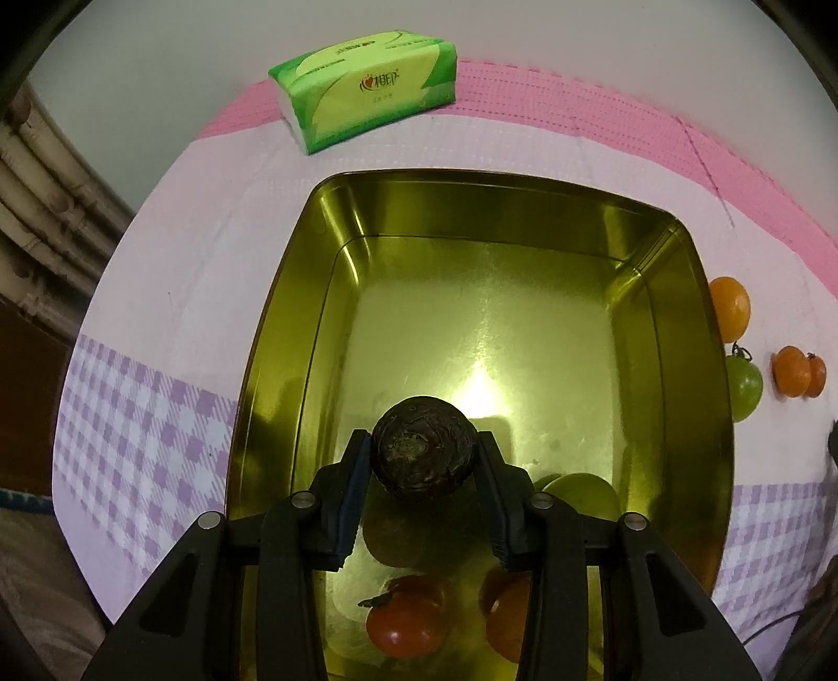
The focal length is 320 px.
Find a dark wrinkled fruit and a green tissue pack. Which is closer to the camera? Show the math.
Dark wrinkled fruit: pixel (423, 440), depth ≈ 10.5 cm
Green tissue pack: pixel (341, 90), depth ≈ 16.1 cm
Depths: 10.5 < 16.1
Answer: dark wrinkled fruit
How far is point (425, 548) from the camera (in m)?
0.115
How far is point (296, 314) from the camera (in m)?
0.121
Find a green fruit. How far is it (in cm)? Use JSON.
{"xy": [586, 493], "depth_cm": 9.2}
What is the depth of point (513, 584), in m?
0.100
